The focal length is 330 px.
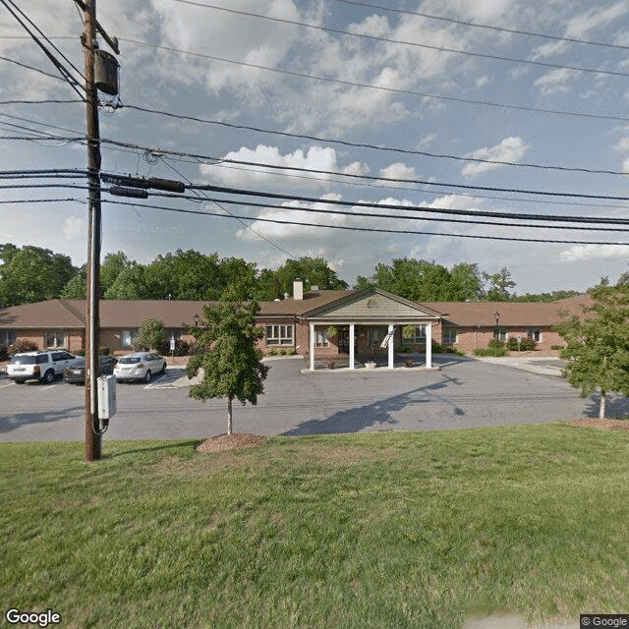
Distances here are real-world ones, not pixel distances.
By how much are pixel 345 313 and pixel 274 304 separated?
1168 centimetres

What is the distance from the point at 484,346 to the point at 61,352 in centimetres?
3328

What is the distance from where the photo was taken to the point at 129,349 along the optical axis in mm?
28203

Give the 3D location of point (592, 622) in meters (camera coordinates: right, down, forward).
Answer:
(2.49, 2.76, 2.95)

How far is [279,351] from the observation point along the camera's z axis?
29.0 m

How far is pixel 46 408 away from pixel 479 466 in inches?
577

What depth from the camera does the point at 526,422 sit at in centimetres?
1076

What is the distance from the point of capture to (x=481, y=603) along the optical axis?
10.1ft

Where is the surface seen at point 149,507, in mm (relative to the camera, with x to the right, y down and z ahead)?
(-2343, 2748, 4688)

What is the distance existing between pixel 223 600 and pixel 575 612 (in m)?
3.23

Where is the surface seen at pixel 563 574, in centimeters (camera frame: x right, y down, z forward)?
(259, 271, 343)

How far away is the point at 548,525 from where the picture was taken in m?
4.26

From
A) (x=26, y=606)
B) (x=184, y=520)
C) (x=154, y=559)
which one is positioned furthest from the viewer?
(x=184, y=520)

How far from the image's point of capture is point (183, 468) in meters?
6.35

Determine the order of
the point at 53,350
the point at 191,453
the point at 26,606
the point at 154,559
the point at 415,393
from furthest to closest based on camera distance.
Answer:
1. the point at 53,350
2. the point at 415,393
3. the point at 191,453
4. the point at 154,559
5. the point at 26,606

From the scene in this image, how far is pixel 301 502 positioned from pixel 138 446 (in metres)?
4.97

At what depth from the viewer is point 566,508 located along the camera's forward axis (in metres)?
4.68

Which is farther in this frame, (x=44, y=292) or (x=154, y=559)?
(x=44, y=292)

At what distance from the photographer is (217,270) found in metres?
57.7

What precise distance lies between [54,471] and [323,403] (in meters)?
8.79

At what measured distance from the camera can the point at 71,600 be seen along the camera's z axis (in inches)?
119

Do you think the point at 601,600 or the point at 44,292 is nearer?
the point at 601,600

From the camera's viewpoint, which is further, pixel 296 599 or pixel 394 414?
pixel 394 414
